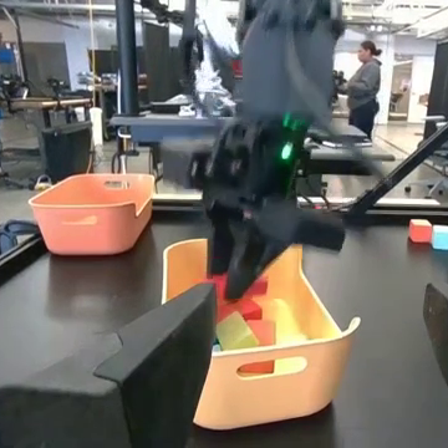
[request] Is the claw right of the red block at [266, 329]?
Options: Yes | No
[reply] Yes
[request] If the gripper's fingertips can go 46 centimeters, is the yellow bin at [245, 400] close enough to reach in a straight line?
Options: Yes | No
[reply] Yes
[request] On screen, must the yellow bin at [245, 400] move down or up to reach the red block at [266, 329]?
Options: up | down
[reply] up
